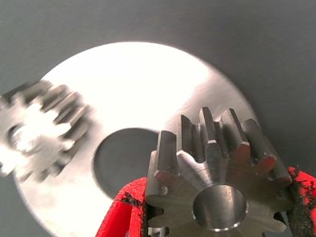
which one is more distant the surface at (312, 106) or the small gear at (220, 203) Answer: surface at (312, 106)
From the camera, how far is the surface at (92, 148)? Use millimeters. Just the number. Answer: 168
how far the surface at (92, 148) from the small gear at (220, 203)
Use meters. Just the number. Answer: 0.095
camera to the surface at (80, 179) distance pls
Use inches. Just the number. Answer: 6.9
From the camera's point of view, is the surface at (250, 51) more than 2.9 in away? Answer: Yes.
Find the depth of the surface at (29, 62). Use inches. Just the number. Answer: 6.3
